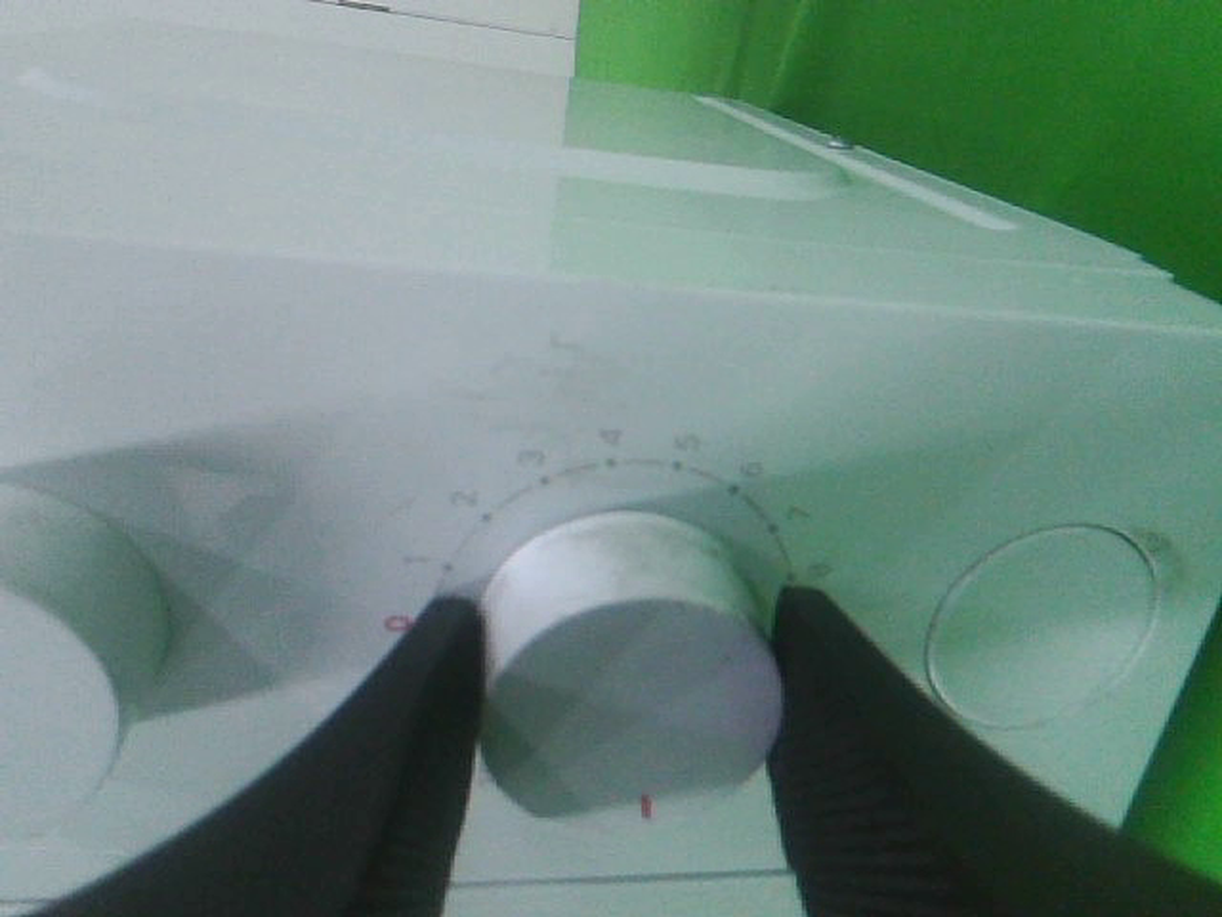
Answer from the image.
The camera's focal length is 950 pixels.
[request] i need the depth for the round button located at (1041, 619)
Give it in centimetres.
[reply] About 13.4 cm.
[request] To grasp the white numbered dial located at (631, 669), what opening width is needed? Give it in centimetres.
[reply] About 3.2 cm.
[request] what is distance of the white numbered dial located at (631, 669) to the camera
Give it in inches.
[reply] About 4.2 in.
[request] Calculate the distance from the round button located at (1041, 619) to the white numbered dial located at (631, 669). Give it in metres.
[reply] About 0.064 m.
